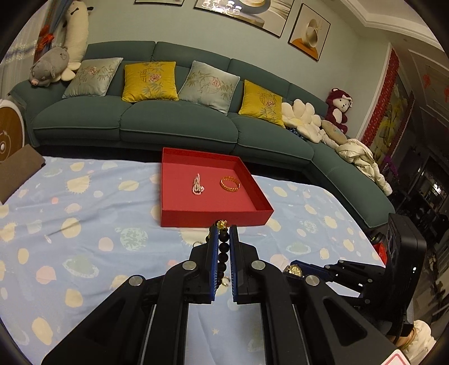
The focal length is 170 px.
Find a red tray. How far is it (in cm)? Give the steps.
Position in the image: (178, 185)
Opposite edges: (160, 187), (260, 189)
Span in the image = √((260 - 160)² + (189 - 187)²) = 100 px
Real span ≈ 24.6 cm
Depth = focal length × real span / span in the image = 170 × 24.6 / 100 = 41.8 cm
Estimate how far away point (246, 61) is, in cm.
137.7
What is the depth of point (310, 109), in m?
1.606
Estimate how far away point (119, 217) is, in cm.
28.7
